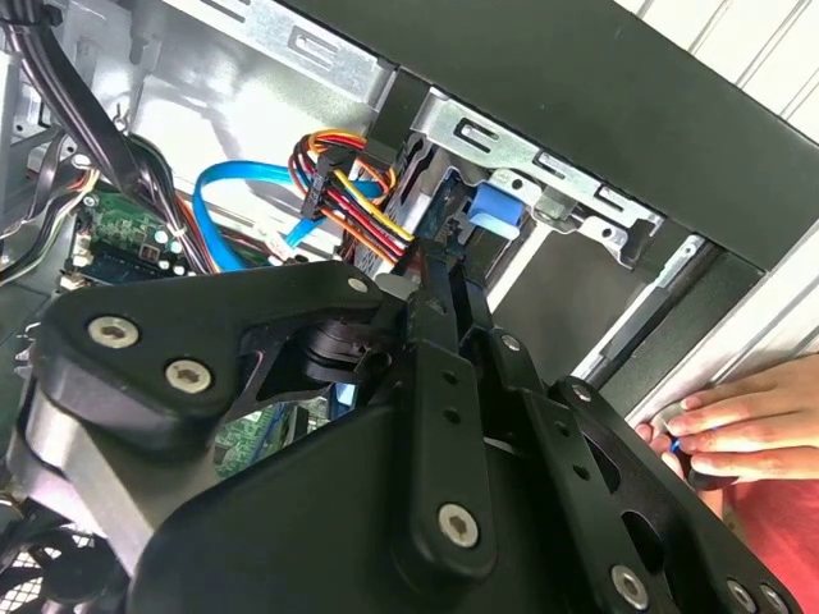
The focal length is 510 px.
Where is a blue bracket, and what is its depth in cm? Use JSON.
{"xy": [493, 210], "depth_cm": 16.1}
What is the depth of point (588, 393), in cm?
12.3
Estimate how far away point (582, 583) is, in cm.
6.3
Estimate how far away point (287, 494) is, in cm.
6.5
